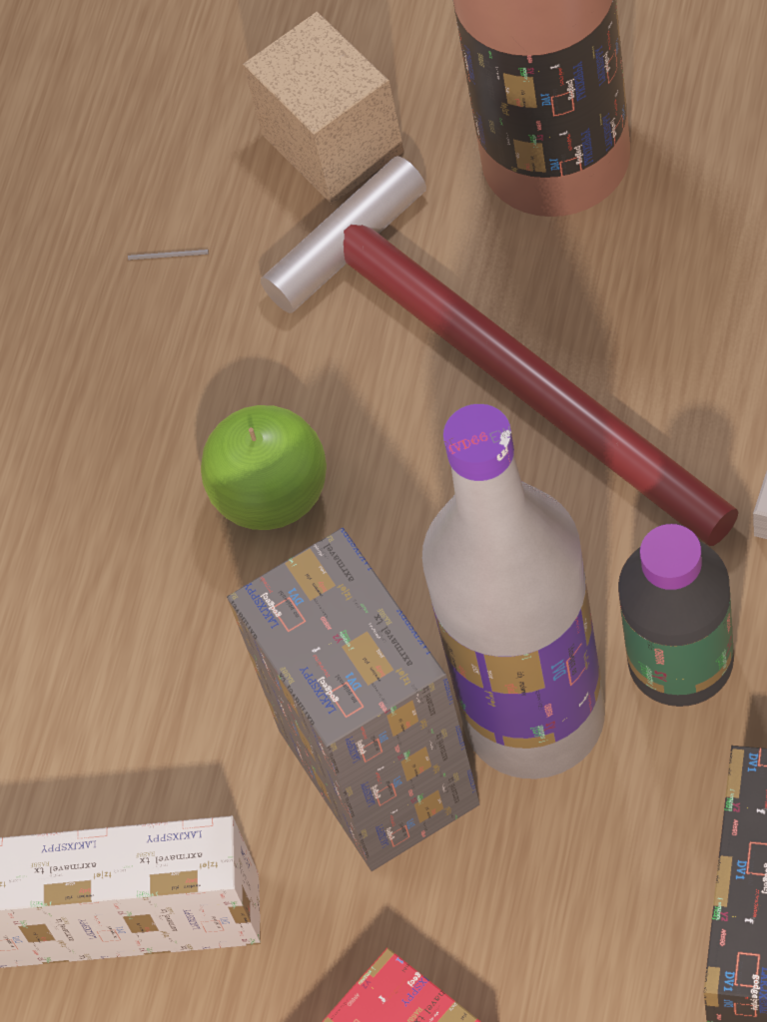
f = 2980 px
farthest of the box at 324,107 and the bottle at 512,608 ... the box
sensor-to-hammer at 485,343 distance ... 5 ft
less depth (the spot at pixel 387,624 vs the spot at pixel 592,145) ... the spot at pixel 387,624
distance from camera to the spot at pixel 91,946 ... 5 ft
